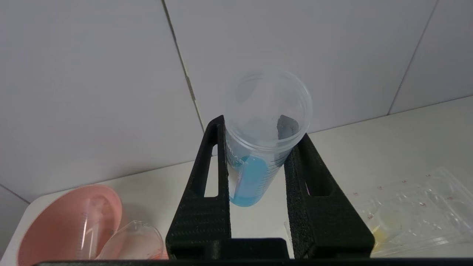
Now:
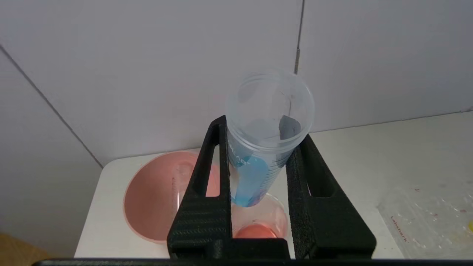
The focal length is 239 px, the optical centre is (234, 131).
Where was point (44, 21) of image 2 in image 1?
out of view
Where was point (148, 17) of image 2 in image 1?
[24, 63]
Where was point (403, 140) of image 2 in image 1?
[322, 154]
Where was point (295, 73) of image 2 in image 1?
[195, 100]
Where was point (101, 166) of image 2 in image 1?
[28, 204]
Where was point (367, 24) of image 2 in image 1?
[249, 51]
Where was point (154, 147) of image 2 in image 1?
[79, 180]
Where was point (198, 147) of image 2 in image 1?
[124, 176]
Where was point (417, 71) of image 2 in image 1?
[319, 88]
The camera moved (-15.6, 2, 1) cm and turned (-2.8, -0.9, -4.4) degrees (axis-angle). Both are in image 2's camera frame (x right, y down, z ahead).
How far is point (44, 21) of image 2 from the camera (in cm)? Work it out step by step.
Same point in image 1: out of view, so can't triangulate
Depth ≈ 29.0 cm
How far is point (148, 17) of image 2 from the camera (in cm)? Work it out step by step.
Same point in image 1: (24, 63)
Lens distortion: small
With the camera's turn undone = (24, 63) rotated by (2.8, 0.9, 4.4) degrees = (33, 35)
Shift in x = 33 - 148 = -115 px
Pixels from centre = 33 - 234 = -201 px
Depth = (focal length * move right - pixels from centre * move ahead) / shift = (239 * (-15.6) - (-201) * 1) / (-115) = (-3728.4 - (-201)) / (-115) = -3527.4 / (-115) = 30.7 cm
